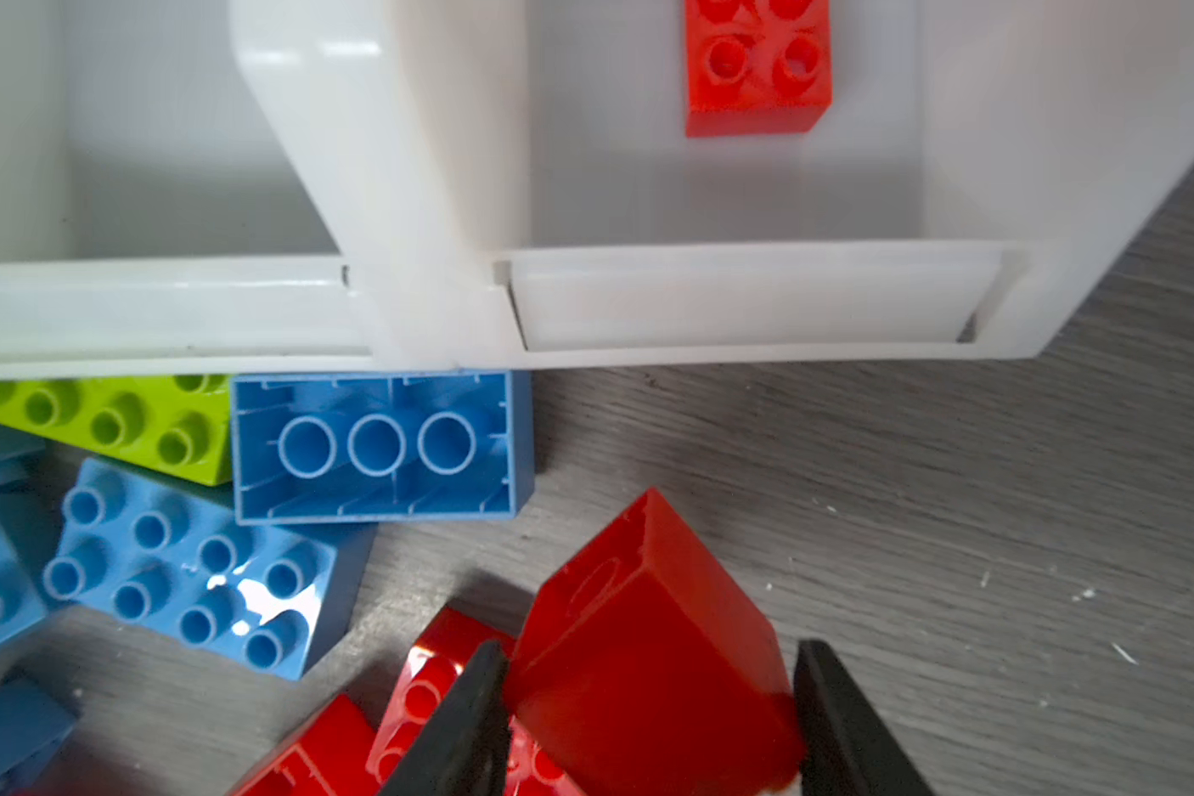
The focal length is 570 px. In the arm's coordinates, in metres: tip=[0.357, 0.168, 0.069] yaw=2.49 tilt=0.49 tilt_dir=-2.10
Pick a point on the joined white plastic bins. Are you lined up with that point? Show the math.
Joined white plastic bins: pixel (757, 306)
Where the gripper would land: (650, 668)
Error right in the picture ≈ 0.021 m
Error up in the picture ≈ 0.057 m
Picture right, in the arm's axes = (cos(yaw), sin(yaw)) = (cos(2.49), sin(2.49)) = (-0.795, 0.606)
Picture up, in the arm's axes = (-sin(yaw), cos(yaw)) = (-0.606, -0.795)
Move = error right × picture right + error up × picture up = 0.021 × (-0.795, 0.606) + 0.057 × (-0.606, -0.795) = (-0.051, -0.033) m
New position = tip + move = (0.357, 0.168) + (-0.051, -0.033) = (0.306, 0.135) m
Distance to move = √((-0.051)² + (-0.033)²) = 0.061 m
Lined up (within 0.02 m)? 0.061 ≥ 0.02, so no
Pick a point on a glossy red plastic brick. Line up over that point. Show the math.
Glossy red plastic brick: pixel (635, 588)
Where the gripper would land: (650, 668)
Error right in the picture ≈ -0.001 m
Error up in the picture ≈ 0.017 m
Picture right, in the arm's axes = (cos(yaw), sin(yaw)) = (cos(2.49), sin(2.49)) = (-0.795, 0.606)
Picture up, in the arm's axes = (-sin(yaw), cos(yaw)) = (-0.606, -0.795)
Move = error right × picture right + error up × picture up = -0.001 × (-0.795, 0.606) + 0.017 × (-0.606, -0.795) = (-0.010, -0.014) m
New position = tip + move = (0.357, 0.168) + (-0.010, -0.014) = (0.347, 0.154) m
Distance to move = √((-0.010)² + (-0.014)²) = 0.017 m
Lined up before the move (within 0.02 m)? 0.017 < 0.02, so yes
